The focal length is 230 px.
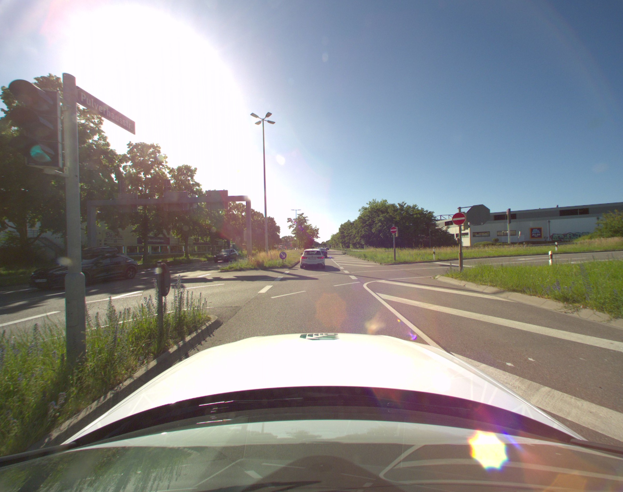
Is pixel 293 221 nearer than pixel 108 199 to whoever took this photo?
No

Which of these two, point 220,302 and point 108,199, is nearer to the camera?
point 220,302

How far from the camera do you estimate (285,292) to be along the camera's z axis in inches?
306

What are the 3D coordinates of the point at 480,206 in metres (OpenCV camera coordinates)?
(7.27, -1.65, 10.28)

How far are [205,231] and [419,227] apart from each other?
157 ft

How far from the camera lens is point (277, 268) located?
56.9 ft

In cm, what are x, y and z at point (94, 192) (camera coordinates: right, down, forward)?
(-2021, -467, 2126)

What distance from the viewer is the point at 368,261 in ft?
80.3

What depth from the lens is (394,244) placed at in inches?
2470

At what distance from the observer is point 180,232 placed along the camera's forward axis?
3777 centimetres

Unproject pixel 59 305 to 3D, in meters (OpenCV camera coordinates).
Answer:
(-7.72, 1.81, 7.02)

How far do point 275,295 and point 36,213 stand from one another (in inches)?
926

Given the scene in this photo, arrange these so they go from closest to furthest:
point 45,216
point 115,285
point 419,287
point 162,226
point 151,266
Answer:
point 419,287
point 115,285
point 45,216
point 151,266
point 162,226

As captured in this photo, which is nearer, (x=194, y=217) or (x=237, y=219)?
(x=194, y=217)

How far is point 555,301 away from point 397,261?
1433 centimetres

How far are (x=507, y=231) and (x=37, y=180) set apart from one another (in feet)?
245

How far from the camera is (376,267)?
16663mm

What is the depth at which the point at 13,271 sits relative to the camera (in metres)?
17.3

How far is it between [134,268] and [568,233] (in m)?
71.7

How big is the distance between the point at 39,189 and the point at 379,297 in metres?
26.0

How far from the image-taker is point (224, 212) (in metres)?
52.9

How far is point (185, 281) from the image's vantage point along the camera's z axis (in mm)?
11514

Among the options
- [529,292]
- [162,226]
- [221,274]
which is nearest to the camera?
[529,292]
